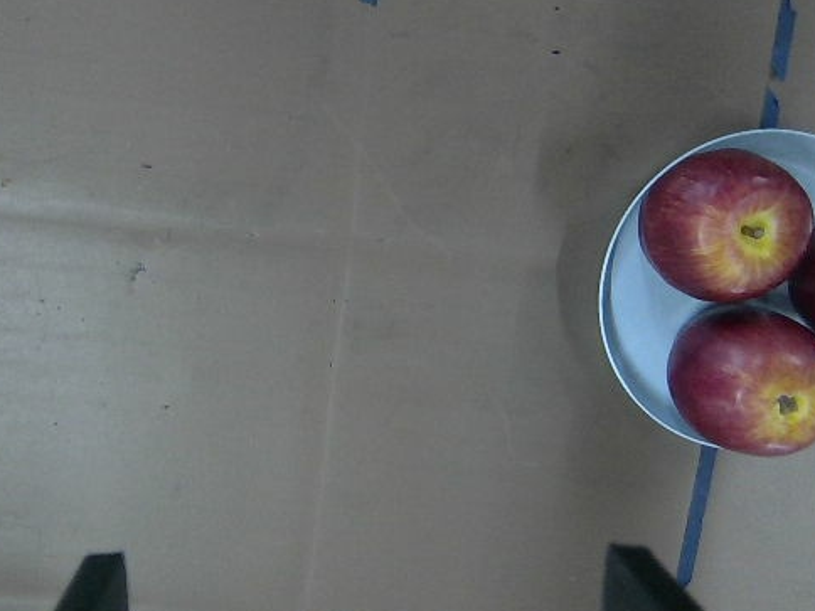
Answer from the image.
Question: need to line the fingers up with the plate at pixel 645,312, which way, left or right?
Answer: right

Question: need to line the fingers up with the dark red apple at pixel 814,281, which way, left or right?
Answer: right

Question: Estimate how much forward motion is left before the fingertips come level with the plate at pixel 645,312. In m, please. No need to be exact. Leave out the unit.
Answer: 0.30

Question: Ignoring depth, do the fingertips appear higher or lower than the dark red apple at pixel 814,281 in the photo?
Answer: lower

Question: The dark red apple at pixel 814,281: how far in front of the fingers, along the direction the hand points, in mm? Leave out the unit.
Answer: 265

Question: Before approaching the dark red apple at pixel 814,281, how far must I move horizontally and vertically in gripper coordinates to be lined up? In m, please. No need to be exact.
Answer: 0.26 right, 0.04 up

